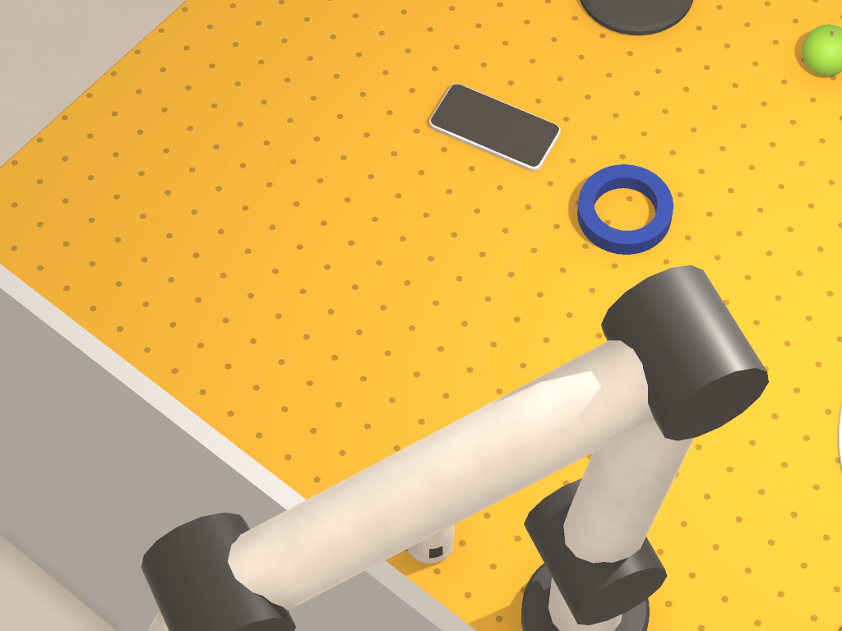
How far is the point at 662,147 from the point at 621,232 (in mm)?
152

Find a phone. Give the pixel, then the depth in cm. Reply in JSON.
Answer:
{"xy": [495, 126], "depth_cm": 266.4}

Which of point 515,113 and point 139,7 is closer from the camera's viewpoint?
point 515,113

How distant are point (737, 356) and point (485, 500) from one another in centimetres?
25.5

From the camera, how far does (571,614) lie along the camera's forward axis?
2.247 meters

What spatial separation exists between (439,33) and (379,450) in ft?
1.949

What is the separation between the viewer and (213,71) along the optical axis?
2.719 metres

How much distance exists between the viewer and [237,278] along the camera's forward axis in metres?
2.567

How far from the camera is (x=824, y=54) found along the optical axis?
104.91 inches

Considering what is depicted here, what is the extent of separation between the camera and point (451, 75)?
271.4 centimetres

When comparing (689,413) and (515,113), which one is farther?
(515,113)

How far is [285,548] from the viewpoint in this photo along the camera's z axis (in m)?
1.910

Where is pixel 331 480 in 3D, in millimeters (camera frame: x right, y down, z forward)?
(-100, 185, 2434)

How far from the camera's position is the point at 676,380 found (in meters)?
1.828

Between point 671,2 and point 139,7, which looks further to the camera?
point 139,7

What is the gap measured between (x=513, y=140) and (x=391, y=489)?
0.855 m

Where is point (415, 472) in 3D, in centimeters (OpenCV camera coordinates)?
(-0.5, 13.7, 189.2)

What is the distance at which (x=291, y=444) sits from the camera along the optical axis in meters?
2.456
